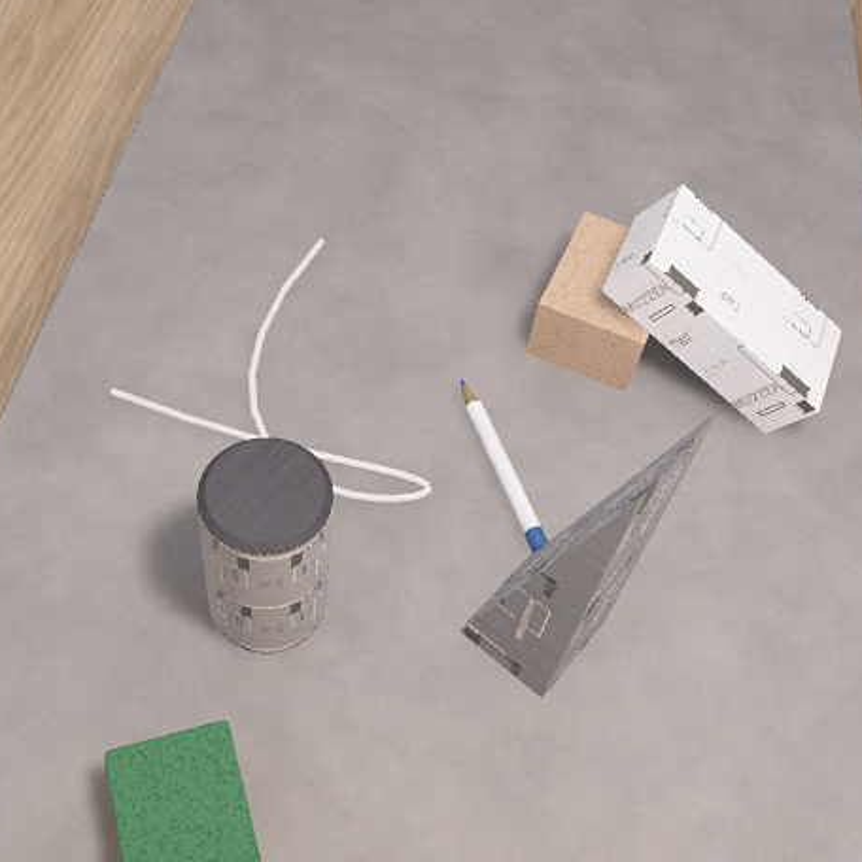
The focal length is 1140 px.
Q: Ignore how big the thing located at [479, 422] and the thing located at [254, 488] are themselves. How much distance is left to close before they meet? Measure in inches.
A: 5 inches
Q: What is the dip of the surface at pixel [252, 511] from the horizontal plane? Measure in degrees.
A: 0°
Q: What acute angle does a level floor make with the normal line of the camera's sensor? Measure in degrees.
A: 55°
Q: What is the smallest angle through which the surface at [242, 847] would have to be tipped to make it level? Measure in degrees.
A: 0°
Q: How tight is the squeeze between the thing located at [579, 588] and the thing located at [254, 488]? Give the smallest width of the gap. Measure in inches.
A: 3 inches
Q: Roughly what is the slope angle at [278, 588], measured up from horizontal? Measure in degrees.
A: 90°
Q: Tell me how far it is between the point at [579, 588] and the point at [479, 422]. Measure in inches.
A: 8 inches
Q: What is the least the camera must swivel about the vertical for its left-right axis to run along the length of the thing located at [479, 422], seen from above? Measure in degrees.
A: 69°
